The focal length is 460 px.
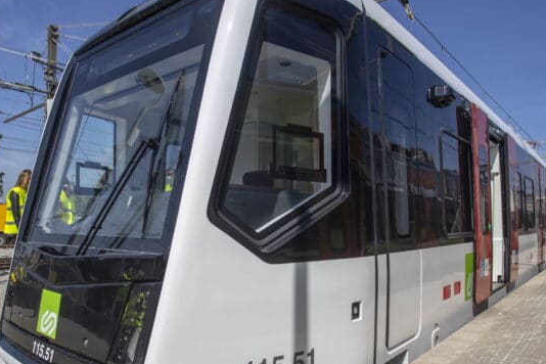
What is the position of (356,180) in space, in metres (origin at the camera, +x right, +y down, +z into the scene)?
(0.52, -0.01, 2.93)

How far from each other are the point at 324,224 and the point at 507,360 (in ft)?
9.76

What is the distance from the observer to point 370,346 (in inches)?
118

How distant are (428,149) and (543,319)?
3738 mm

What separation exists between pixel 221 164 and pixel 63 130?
1.67m

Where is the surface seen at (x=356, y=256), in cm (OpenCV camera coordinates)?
(52, 47, 288)

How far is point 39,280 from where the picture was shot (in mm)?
2620

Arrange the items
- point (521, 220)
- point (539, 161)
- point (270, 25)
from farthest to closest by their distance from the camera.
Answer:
point (539, 161)
point (521, 220)
point (270, 25)

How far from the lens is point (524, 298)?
823 centimetres

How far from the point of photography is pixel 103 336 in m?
2.12

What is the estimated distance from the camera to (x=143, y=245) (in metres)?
2.19

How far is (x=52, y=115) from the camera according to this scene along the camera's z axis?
11.1 ft

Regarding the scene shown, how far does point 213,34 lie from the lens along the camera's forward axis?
2379 millimetres

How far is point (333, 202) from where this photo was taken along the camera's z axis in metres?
2.75

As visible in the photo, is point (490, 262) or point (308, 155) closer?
point (308, 155)

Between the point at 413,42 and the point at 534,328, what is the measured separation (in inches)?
156

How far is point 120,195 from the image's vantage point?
2.53 m

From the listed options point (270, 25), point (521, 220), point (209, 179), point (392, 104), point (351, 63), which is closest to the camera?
point (209, 179)

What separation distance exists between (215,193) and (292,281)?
26.2 inches

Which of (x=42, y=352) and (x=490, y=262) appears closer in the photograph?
(x=42, y=352)

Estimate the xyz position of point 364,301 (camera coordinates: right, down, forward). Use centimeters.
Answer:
(59, 77, 293)

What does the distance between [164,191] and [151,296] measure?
1.83 feet

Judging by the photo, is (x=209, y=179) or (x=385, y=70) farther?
(x=385, y=70)
